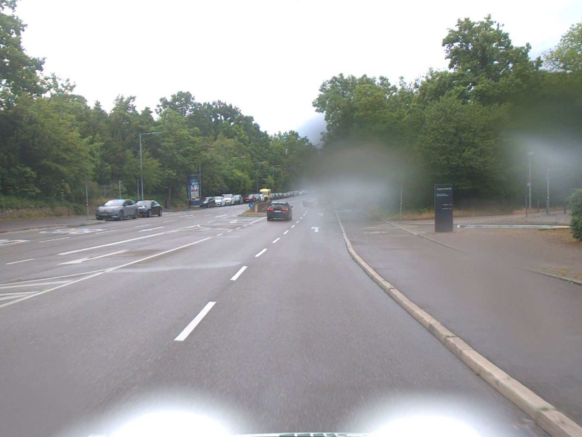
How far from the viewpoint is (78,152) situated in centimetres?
5047

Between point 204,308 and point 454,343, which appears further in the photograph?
point 204,308

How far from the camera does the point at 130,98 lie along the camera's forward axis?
72.8m

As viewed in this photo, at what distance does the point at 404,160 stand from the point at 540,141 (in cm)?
955

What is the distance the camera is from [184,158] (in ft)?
240

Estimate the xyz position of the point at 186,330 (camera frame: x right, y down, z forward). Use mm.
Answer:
(-1352, 1373, 7577)

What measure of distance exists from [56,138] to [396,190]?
27.8 meters

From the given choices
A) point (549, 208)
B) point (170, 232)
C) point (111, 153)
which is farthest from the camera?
point (111, 153)

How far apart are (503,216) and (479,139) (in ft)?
19.0

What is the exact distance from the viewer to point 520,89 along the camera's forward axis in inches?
2049

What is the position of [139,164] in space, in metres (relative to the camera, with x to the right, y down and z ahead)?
(-17.03, -5.75, 66.07)

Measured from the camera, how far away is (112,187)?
2451 inches

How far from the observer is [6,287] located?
11.4 m

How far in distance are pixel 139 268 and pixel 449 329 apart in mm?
9679

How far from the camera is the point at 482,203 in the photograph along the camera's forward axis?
4677cm

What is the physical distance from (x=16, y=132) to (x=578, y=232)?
4165 cm

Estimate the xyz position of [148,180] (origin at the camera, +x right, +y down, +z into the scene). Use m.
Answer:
(-16.05, -4.10, 66.44)

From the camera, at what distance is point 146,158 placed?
68013 mm

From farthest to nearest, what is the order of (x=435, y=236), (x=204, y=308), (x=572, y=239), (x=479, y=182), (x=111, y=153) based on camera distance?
(x=111, y=153)
(x=479, y=182)
(x=435, y=236)
(x=572, y=239)
(x=204, y=308)

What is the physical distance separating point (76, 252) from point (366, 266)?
32.5ft

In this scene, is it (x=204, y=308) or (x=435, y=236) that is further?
(x=435, y=236)

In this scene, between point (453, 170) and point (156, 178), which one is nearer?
point (453, 170)

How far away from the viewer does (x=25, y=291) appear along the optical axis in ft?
35.5
